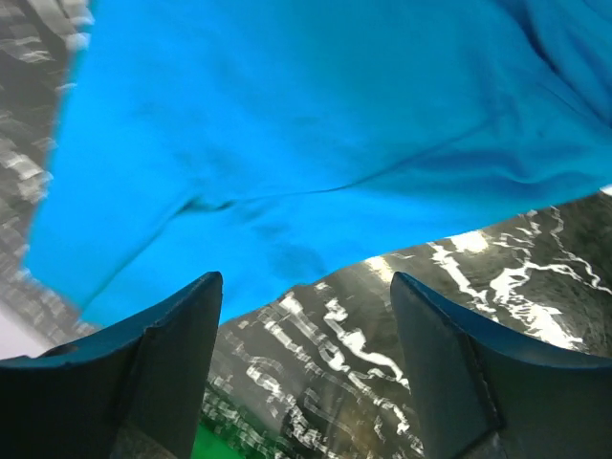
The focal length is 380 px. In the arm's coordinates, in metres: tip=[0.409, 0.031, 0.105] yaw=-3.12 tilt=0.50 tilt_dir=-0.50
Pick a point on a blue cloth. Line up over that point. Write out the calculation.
Blue cloth: pixel (271, 143)
Where the gripper would land: (372, 186)
Gap right in the image ~ -0.066 m
Gap up in the image ~ 0.013 m
Image right, in the arm's axes = (cos(yaw), sin(yaw)) = (cos(-3.12), sin(-3.12)) = (-1.000, -0.022)
Image up, in the arm's axes = (-sin(yaw), cos(yaw)) = (0.022, -1.000)
Move = gap right * image right + gap up * image up = -0.066 * (-1.000, -0.022) + 0.013 * (0.022, -1.000) = (0.066, -0.012) m
Goal = tip + move = (0.409, 0.031) + (0.066, -0.012) = (0.475, 0.019) m
Length of the move = sqrt(0.066**2 + (-0.012)**2) = 0.067 m
Lined up before moving (within 0.02 m)? 0.067 >= 0.02, so no
